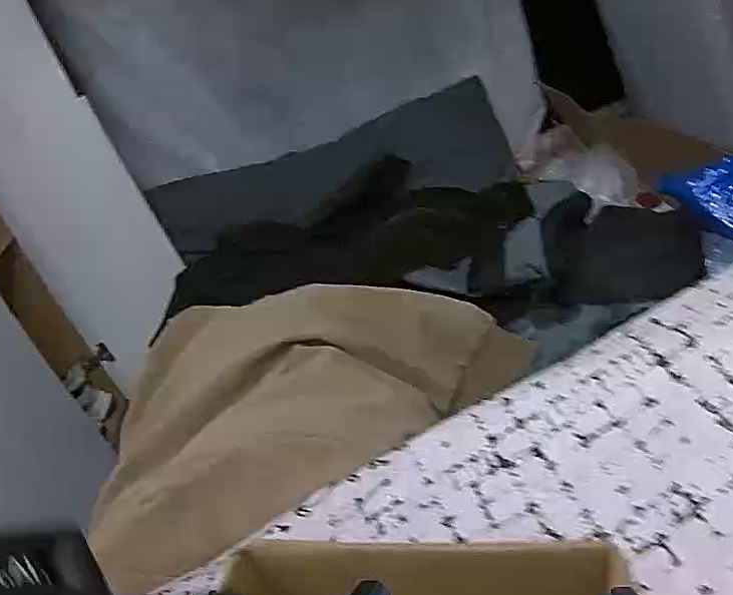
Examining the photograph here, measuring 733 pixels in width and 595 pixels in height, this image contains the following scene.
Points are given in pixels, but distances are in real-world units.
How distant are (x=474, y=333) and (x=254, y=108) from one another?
107.8cm

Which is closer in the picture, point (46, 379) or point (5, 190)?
point (46, 379)

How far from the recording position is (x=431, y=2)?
1.718m

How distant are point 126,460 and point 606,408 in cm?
58.2

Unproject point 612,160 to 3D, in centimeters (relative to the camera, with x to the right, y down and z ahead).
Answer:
(54.6, -32.4, 161.9)

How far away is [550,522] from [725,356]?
0.132 meters

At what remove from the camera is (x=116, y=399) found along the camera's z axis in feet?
5.803

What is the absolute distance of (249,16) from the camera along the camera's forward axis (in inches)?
64.99

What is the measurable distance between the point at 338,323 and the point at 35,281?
3.727 feet

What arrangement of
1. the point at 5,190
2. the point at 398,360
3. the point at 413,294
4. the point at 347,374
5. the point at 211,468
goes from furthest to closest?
the point at 5,190, the point at 413,294, the point at 398,360, the point at 347,374, the point at 211,468

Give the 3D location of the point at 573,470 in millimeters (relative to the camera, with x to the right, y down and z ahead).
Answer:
(105, 88, 362)

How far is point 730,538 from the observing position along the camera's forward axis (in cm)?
27.7

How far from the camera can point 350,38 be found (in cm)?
172.2

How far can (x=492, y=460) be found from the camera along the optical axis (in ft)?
1.299

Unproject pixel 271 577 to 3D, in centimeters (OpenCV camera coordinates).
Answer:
(-3.9, 10.5, 27.1)

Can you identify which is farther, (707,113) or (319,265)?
(319,265)

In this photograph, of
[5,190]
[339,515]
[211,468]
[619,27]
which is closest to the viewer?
[339,515]

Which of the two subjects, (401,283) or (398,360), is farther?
(401,283)

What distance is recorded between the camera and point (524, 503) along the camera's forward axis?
0.359 metres

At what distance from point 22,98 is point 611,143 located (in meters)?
1.338

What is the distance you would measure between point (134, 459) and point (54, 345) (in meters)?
0.999

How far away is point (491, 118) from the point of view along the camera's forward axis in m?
1.798

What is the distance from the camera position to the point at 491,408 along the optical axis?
427mm
